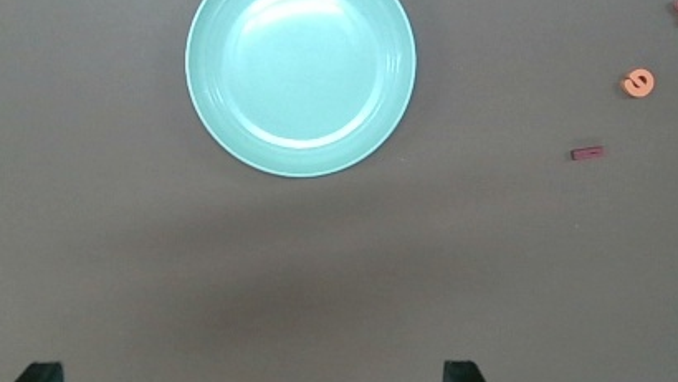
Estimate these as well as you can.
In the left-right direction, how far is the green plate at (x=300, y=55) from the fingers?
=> 0.5 inches to the right, more or less.
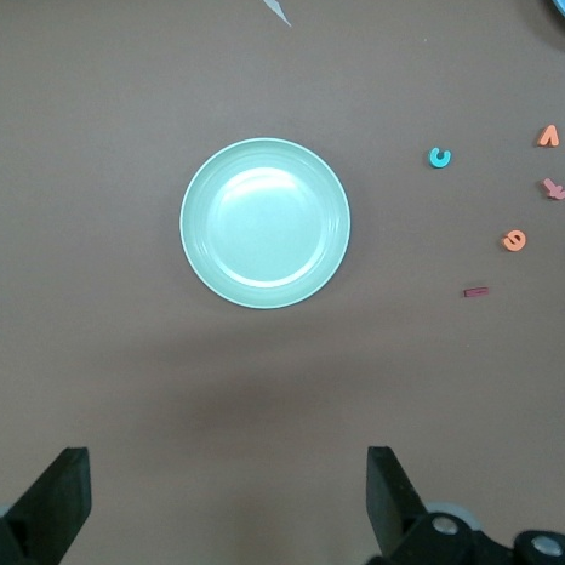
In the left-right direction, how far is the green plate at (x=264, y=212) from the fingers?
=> 0.6 inches to the right, more or less.
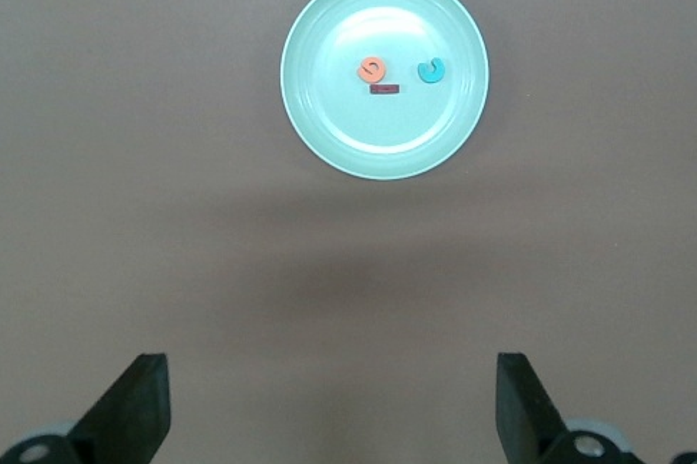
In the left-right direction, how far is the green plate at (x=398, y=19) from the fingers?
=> 1.5 inches to the right, more or less.
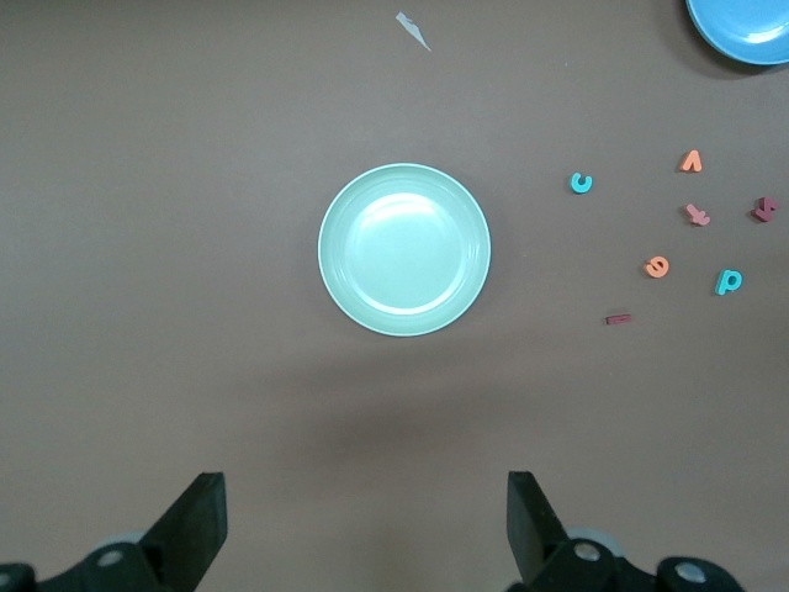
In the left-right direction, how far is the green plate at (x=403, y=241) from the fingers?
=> 0.6 inches to the right, more or less.
